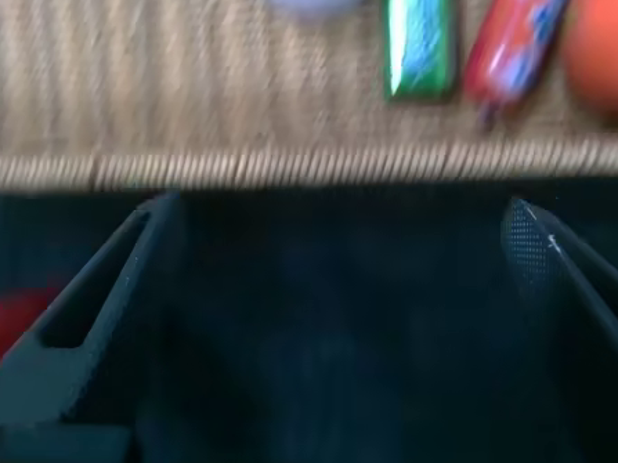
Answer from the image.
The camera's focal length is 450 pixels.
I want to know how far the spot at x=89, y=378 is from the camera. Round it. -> ~7 centimetres.
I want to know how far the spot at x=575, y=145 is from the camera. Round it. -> ~16 centimetres.
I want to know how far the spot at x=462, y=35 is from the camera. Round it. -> ~21 centimetres.
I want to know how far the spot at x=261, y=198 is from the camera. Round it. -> ~23 centimetres.
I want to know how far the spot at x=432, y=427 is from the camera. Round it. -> ~23 centimetres.
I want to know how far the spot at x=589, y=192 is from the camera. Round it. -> ~21 centimetres.
